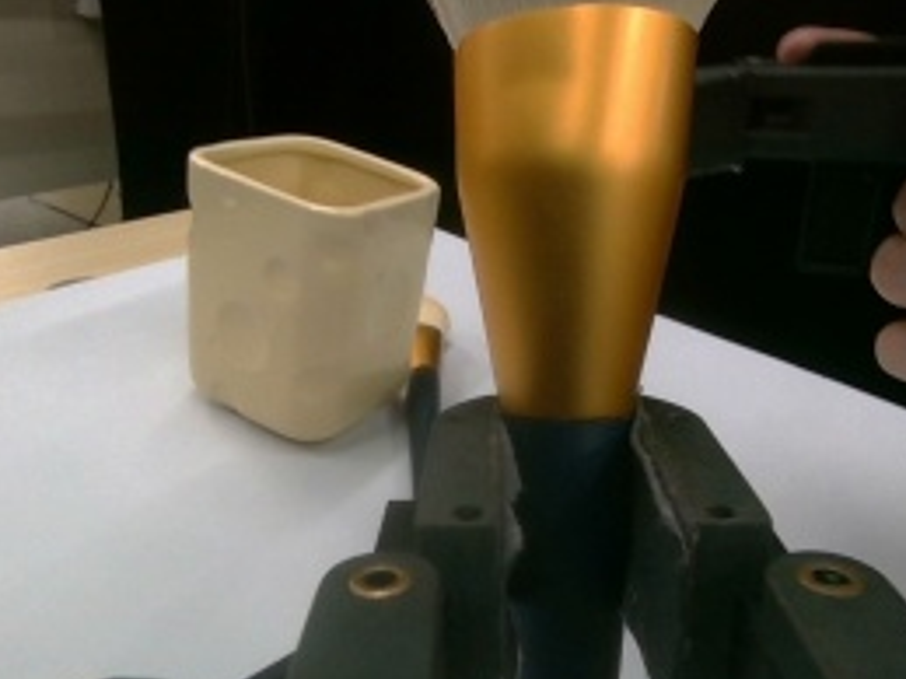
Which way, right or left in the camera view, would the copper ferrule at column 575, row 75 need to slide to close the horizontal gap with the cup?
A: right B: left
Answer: B
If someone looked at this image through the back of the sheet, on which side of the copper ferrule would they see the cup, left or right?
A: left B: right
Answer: B
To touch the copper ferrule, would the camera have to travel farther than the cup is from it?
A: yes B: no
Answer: B
